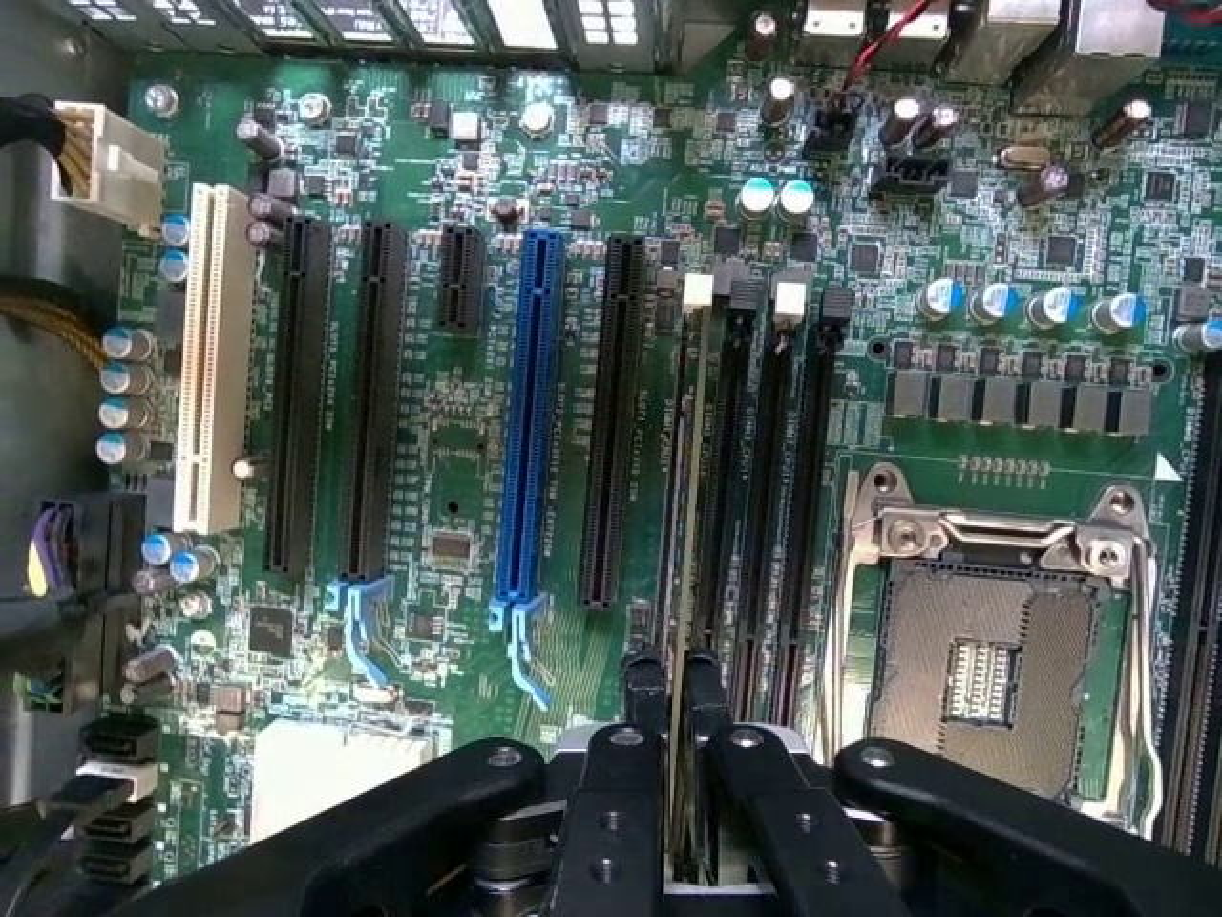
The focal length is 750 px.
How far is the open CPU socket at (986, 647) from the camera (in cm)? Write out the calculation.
Actual size: about 7.5 cm
Opposite edges: (829, 633), (1152, 662)
Apparent size = sqrt((1152 - 829)^2 + (662 - 633)^2) = 324 px
Depth = focal length * actual size / apparent size = 750 * 7.5 / 324 = 17.4 cm
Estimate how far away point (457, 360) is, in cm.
19.2
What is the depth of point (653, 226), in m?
0.186
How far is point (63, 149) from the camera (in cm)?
16.0
